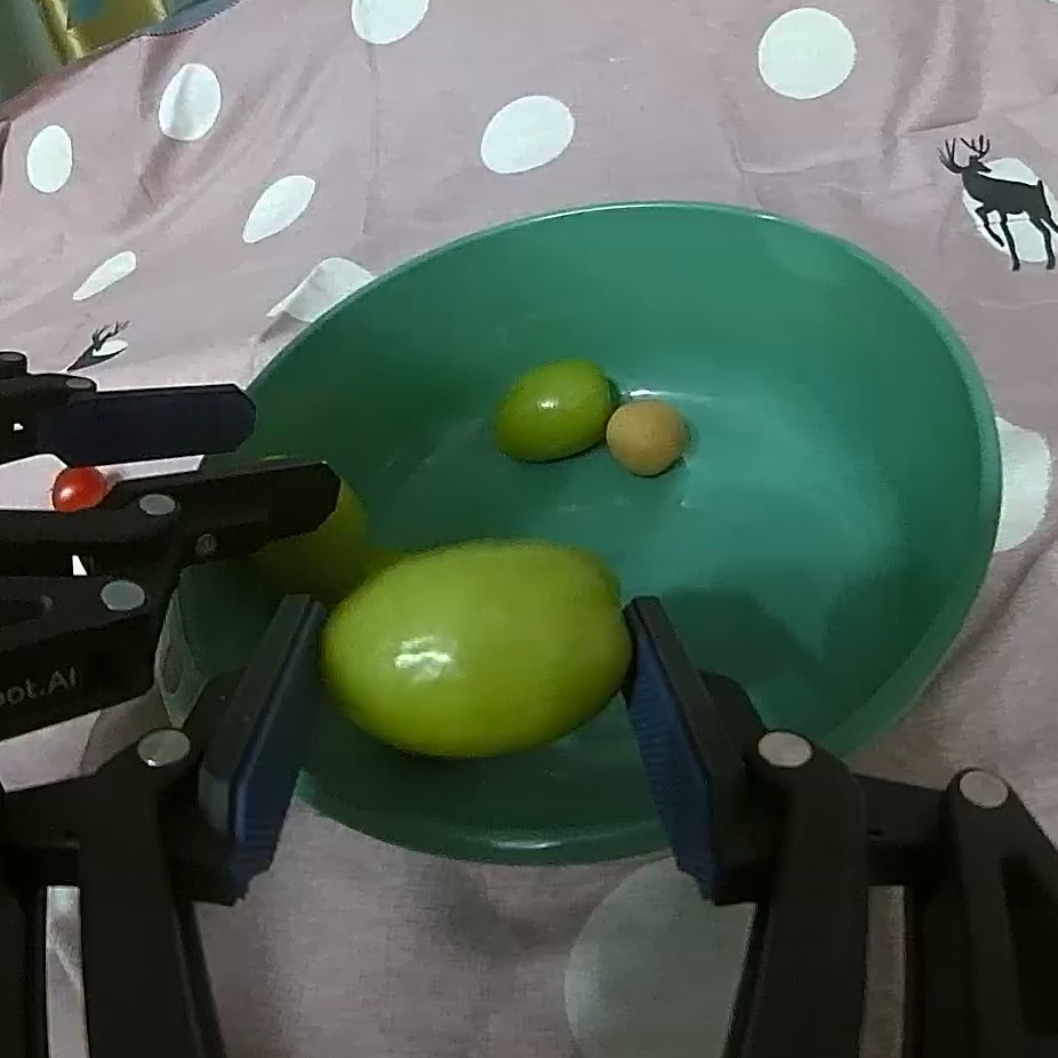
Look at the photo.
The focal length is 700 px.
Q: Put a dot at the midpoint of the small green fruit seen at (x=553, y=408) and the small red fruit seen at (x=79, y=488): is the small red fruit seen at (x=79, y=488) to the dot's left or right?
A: left
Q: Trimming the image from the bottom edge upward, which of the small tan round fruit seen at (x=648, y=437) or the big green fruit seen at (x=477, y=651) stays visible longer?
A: the small tan round fruit
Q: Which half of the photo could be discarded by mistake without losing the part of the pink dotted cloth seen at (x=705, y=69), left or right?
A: left
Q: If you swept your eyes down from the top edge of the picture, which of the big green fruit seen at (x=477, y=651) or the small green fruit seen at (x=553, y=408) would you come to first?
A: the small green fruit
